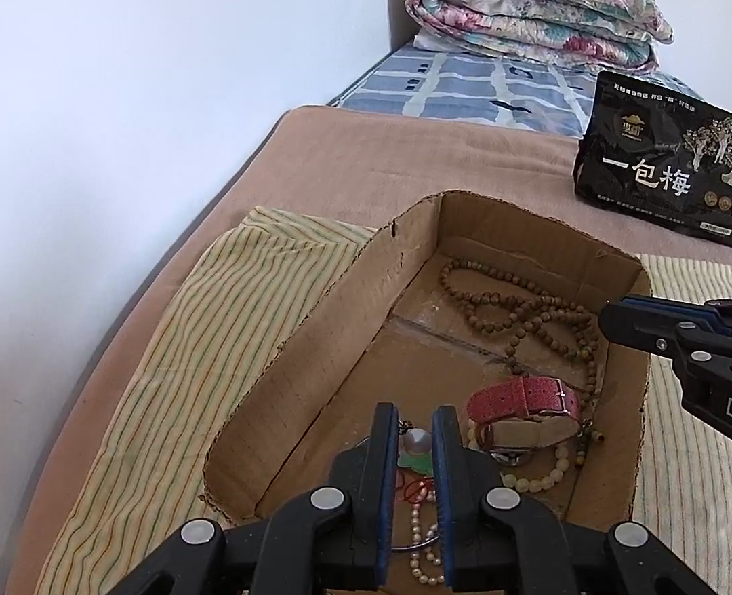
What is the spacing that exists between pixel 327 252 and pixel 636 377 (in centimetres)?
25.0

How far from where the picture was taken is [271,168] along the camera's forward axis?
1.532 feet

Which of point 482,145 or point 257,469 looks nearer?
point 257,469

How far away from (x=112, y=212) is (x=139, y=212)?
0.035 metres

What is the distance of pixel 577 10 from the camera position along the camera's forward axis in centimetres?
80.5

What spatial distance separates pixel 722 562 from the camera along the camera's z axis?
0.464ft

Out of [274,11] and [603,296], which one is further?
[274,11]

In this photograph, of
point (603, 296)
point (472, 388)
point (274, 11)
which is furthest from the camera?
point (274, 11)

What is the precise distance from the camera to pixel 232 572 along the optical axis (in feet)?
0.207

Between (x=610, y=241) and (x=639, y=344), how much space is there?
266mm

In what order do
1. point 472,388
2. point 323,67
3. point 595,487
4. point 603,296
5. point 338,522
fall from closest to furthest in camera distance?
point 338,522 → point 595,487 → point 472,388 → point 603,296 → point 323,67

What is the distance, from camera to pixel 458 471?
8.5 cm

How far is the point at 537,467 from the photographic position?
0.207 meters

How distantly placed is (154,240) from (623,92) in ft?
1.615

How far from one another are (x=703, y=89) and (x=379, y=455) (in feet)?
6.271

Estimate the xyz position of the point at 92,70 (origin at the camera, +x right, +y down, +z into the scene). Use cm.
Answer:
(-21.6, -17.4, 23.6)

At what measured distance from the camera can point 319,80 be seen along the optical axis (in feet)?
2.125

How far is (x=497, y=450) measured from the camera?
0.691 feet

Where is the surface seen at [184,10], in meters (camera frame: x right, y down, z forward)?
(-0.183, -0.275, 0.306)

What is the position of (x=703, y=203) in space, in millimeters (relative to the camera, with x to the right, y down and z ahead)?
(366, -109, 340)

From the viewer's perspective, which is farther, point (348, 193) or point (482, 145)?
point (482, 145)

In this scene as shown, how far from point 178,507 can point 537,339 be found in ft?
0.836

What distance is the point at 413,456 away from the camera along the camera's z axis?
0.696 feet
